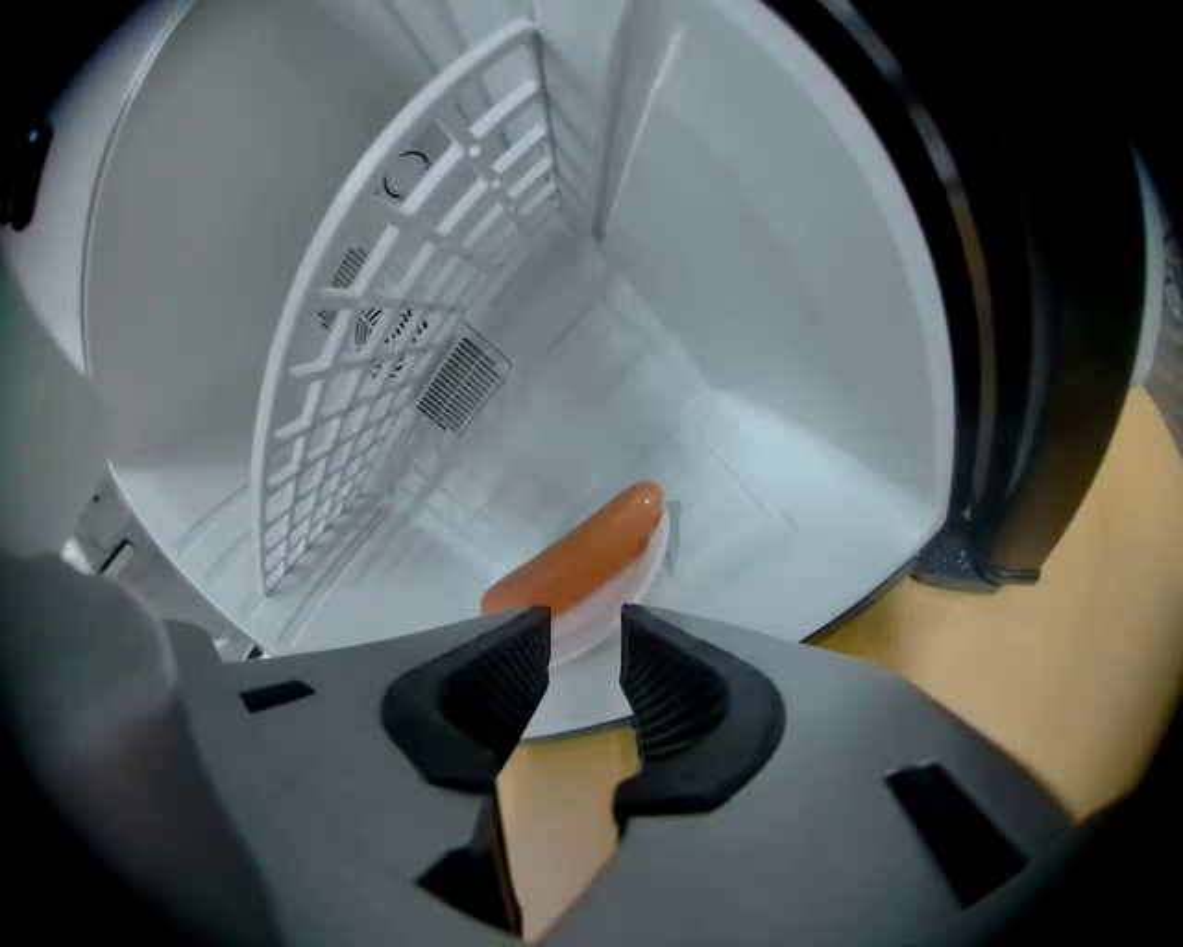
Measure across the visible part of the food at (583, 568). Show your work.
Actual size ≈ 4.1 cm
Endpoints: (561, 537), (597, 586)
Apparent size = sqrt((597 - 561)^2 + (586 - 537)^2) = 61 px
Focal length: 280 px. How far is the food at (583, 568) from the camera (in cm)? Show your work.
Depth = focal length * actual size / apparent size = 280 * 4.1 / 61 = 18.8 cm
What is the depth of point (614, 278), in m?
0.200
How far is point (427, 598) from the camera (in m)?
0.268
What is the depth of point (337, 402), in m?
0.123
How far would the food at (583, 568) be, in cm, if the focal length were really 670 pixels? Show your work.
Depth = focal length * actual size / apparent size = 670 * 4.1 / 61 = 45.0 cm
